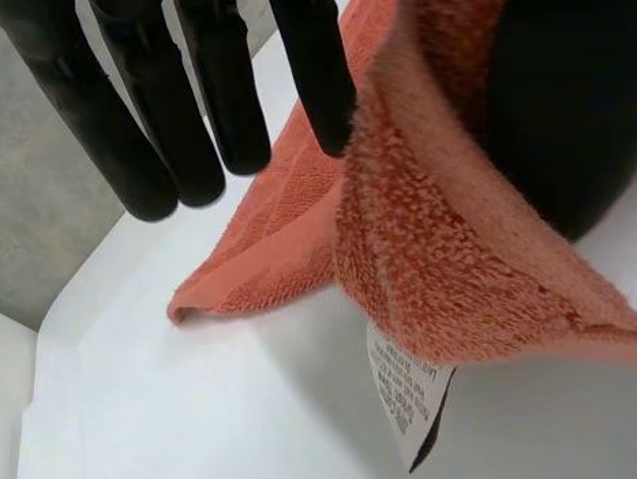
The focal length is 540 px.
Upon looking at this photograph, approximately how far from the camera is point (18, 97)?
0.506m

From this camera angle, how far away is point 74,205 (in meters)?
0.570

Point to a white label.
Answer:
(408, 392)

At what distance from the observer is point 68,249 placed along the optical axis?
0.587 meters

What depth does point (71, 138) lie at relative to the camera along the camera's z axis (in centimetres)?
54.1

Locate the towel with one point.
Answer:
[456,264]

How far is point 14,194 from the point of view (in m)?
0.538

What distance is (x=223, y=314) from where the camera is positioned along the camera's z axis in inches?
12.91

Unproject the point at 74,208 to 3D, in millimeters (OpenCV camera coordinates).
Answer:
(-267, -34, 572)

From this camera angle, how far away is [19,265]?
567mm

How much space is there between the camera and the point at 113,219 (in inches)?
23.39
